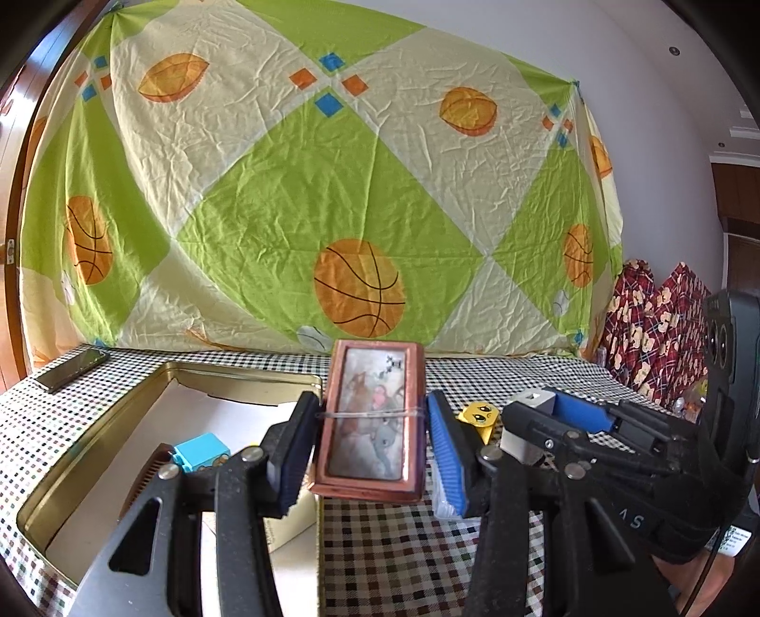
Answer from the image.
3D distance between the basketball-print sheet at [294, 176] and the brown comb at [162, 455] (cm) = 39.9
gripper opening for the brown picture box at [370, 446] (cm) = 3.9
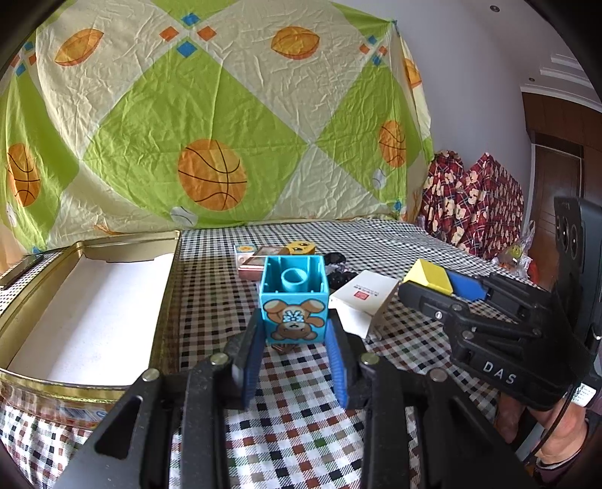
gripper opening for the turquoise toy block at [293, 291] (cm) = 3.1
